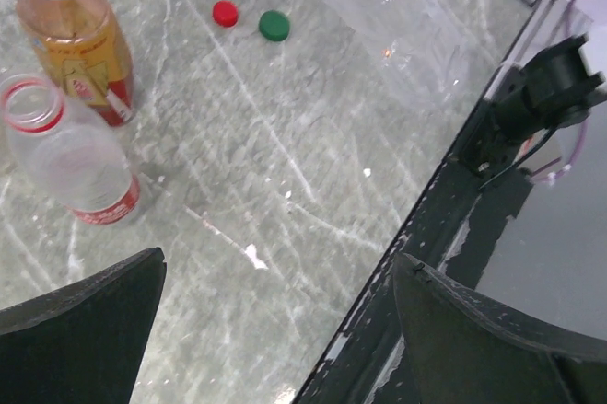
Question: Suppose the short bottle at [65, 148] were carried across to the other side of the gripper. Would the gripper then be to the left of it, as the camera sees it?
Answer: yes

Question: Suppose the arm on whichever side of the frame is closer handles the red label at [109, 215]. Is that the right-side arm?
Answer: no

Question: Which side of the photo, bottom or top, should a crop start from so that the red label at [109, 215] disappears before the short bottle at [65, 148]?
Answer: bottom

